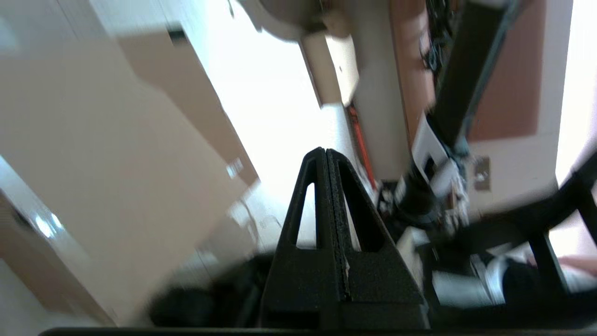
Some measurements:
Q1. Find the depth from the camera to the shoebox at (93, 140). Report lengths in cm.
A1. Roughly 36.4 cm.

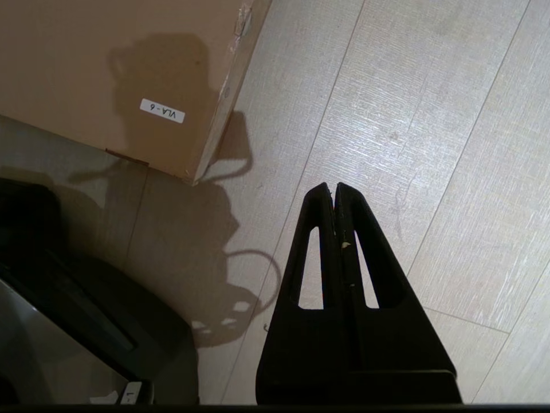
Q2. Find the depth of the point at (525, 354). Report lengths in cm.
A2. Roughly 55.4 cm.

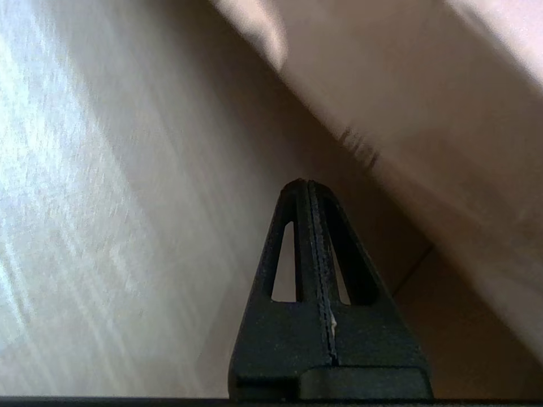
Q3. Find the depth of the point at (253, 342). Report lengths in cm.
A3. Roughly 7.5 cm.

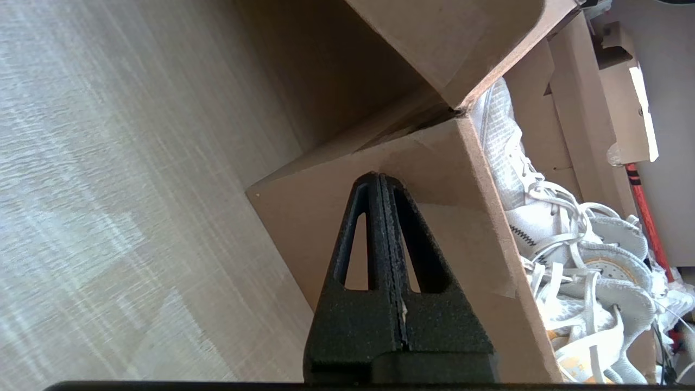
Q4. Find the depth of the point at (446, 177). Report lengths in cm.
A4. Roughly 11.7 cm.

